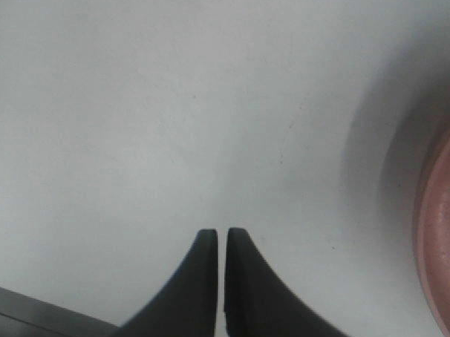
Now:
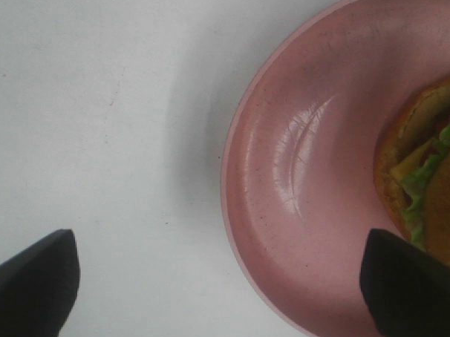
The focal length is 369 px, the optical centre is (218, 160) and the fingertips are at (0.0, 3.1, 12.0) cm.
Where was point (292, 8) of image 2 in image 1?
out of view
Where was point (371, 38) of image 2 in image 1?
out of view
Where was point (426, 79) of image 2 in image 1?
out of view
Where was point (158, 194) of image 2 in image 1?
[328, 218]
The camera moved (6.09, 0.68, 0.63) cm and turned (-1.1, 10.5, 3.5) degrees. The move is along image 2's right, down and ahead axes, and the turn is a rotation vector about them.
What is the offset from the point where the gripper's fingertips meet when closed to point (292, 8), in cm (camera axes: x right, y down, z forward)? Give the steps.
Same point in image 1: out of view, so can't triangulate
Depth ≈ 20.8 cm
Right of the camera = (x - centre x) * depth / focal length = (292 - 218) * 20.8 / 369 = 4.2 cm
Down from the camera = (y - centre y) * depth / focal length = (8 - 160) * 20.8 / 369 = -8.6 cm
From the fingertips = (right, down, depth) - fingertips = (4.2, -8.6, 20.8) - (0.0, 3.1, 12.0) = (4.2, -11.7, 8.8) cm
Is that point where the fingertips would close? no
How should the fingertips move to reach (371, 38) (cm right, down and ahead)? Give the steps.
Same point in image 1: out of view, so can't triangulate
Depth ≈ 19.7 cm
Right of the camera = (x - centre x) * depth / focal length = (371 - 218) * 19.7 / 369 = 8.2 cm
Down from the camera = (y - centre y) * depth / focal length = (38 - 160) * 19.7 / 369 = -6.5 cm
From the fingertips = (right, down, depth) - fingertips = (8.2, -6.5, 19.7) - (0.0, 3.1, 12.0) = (8.2, -9.6, 7.7) cm
Is that point where the fingertips would close? no
